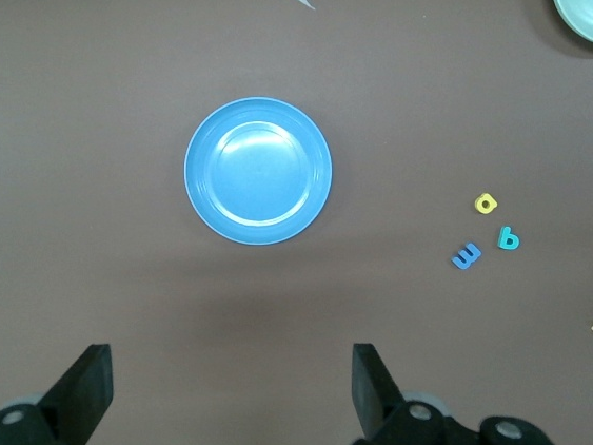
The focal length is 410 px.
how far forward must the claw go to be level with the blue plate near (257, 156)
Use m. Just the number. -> 0.406
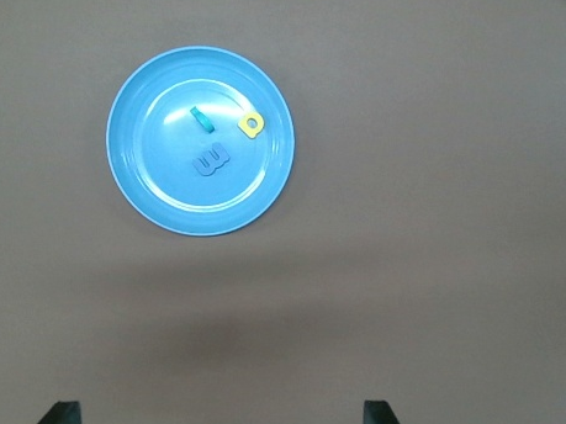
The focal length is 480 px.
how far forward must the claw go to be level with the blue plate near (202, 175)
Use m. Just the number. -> 0.369
